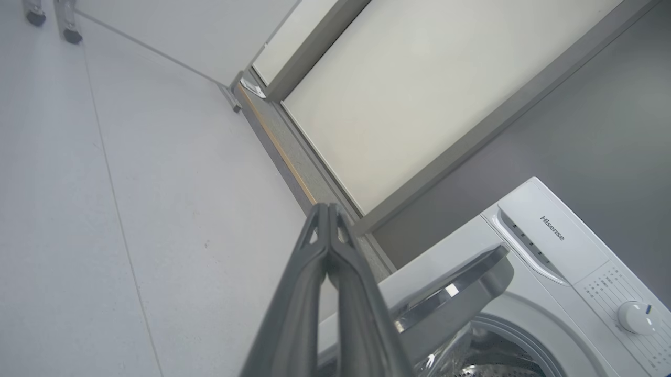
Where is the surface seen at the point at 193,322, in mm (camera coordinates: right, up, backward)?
(-408, -395, -720)

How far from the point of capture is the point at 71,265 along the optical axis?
576mm

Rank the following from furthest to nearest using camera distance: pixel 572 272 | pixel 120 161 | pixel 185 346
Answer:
pixel 120 161 > pixel 185 346 > pixel 572 272

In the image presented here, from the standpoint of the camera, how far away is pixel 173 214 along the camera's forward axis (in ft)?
3.008

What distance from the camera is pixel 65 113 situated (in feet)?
2.713

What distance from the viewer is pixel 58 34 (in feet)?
3.369

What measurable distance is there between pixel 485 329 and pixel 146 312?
807 mm

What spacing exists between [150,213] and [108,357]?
448mm

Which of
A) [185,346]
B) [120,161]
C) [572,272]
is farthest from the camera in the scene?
[120,161]

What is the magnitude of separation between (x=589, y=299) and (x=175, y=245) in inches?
42.39

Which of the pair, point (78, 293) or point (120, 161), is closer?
point (78, 293)

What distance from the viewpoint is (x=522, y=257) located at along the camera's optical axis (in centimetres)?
51.8

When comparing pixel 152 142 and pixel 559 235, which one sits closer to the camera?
pixel 559 235

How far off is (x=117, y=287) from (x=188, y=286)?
0.639ft

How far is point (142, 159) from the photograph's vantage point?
38.28 inches

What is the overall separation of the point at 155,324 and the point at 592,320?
965 mm

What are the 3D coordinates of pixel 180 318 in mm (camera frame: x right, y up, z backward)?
(-432, -374, -700)

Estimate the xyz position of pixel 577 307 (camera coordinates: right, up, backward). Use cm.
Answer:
(45.9, -23.5, -46.6)

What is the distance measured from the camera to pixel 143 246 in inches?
29.68

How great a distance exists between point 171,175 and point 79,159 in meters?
0.304

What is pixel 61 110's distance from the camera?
0.820 meters

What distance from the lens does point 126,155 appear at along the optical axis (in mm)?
925

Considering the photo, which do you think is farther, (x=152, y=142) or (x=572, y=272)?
(x=152, y=142)
